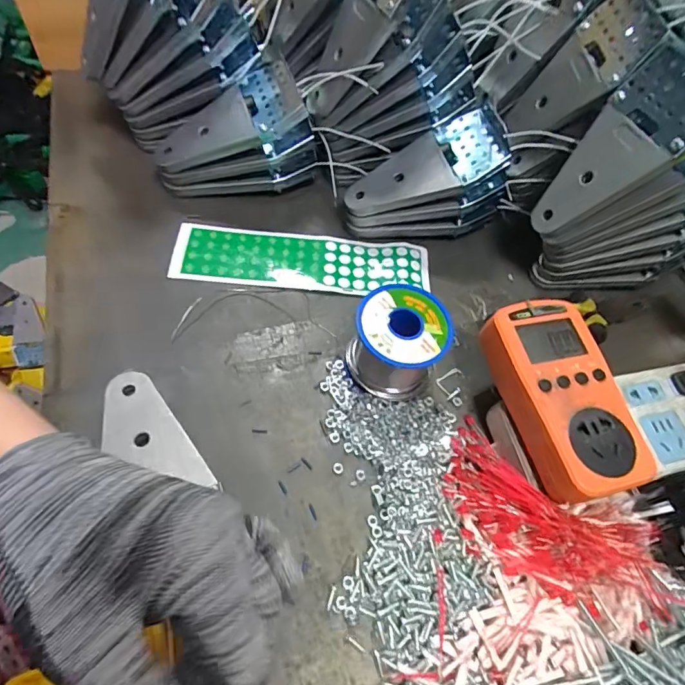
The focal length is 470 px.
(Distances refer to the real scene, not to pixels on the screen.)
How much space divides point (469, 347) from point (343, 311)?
0.356 feet

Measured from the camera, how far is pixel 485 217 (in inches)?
17.54

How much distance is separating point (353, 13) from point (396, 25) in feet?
0.155

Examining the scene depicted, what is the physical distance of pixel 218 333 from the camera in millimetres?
371

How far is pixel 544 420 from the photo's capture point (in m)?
0.287

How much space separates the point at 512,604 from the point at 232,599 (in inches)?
7.88

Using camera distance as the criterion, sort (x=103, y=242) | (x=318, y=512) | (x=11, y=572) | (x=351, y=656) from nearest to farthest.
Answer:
1. (x=11, y=572)
2. (x=351, y=656)
3. (x=318, y=512)
4. (x=103, y=242)

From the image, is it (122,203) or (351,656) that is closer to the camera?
(351,656)

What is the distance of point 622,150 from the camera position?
336 mm

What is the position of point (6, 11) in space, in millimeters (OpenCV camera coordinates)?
(-1396, -1374, 1956)

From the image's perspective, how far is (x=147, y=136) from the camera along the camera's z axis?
0.456 meters

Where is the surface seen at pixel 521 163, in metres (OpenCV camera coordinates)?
(0.161, -0.161, 0.424)

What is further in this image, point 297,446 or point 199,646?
point 297,446

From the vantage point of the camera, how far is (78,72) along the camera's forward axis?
1.627ft

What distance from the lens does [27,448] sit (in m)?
0.177

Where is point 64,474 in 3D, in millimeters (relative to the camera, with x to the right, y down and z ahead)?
(-103, 49, 174)

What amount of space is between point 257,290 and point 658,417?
32.0 cm

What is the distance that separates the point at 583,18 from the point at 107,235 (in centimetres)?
42.9

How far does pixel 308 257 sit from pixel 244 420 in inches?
6.23

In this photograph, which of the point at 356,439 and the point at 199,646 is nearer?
the point at 199,646

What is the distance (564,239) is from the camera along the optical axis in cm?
38.2

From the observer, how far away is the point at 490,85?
0.432 metres

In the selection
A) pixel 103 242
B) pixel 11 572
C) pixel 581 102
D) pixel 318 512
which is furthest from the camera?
pixel 103 242
